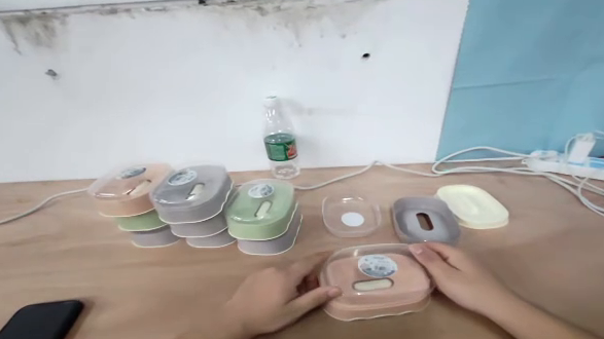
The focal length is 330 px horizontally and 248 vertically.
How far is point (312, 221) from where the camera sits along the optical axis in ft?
1.818

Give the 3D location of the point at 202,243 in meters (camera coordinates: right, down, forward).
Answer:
(-0.162, 0.163, 0.540)

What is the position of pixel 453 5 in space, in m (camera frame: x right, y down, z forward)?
(0.253, -0.359, 0.542)

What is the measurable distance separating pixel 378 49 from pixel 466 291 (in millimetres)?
533

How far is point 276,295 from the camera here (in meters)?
0.347

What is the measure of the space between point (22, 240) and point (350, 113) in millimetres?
670

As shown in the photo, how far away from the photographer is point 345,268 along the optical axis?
40.1cm

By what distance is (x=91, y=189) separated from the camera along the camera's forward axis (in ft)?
1.667

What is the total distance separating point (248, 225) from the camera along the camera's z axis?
48.0 centimetres

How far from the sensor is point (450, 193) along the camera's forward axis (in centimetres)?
58.1

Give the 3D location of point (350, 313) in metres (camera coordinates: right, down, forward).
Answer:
(0.057, 0.219, 0.364)

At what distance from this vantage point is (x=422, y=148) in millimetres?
713

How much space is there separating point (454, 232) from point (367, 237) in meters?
0.132

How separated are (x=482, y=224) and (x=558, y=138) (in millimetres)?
404

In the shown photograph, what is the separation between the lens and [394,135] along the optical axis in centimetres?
69.7

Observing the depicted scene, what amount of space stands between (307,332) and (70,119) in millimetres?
741

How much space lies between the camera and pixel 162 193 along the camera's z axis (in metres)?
0.478

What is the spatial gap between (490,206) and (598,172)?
270 mm
